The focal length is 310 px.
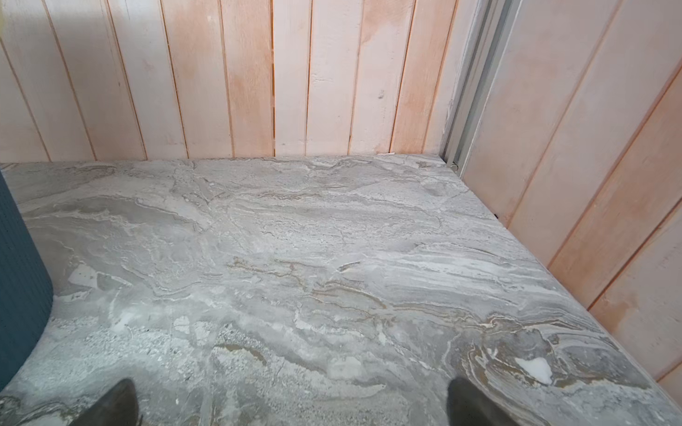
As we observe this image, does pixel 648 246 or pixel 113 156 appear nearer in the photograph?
pixel 648 246

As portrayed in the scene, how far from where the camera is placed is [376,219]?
351 millimetres

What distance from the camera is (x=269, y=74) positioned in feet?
1.42

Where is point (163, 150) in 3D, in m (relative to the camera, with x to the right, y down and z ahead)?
(-0.277, -0.091, 0.447)

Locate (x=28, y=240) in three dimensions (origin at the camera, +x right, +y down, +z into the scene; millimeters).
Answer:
(-232, 19, 197)

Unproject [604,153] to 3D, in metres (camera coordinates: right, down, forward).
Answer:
(0.242, -0.052, 0.339)

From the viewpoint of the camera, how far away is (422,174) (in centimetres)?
44.6

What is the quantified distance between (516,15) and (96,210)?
543 mm

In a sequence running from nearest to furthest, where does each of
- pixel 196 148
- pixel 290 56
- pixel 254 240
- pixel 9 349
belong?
pixel 9 349, pixel 254 240, pixel 290 56, pixel 196 148

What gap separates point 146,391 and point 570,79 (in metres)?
0.46

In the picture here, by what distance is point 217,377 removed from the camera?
19.4cm

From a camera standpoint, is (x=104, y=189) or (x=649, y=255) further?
(x=104, y=189)

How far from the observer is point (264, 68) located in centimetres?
42.7

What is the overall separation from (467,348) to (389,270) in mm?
83

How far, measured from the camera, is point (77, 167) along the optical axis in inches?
14.78

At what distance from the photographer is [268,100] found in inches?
17.66

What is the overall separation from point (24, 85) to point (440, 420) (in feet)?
1.93

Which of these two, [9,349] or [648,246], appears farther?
[648,246]

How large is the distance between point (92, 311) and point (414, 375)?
0.801ft

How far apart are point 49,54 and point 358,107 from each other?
0.43 metres

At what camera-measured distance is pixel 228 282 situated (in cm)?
25.6

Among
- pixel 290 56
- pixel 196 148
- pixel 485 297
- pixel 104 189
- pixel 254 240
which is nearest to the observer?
pixel 485 297

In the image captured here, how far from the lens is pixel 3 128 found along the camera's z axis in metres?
0.38
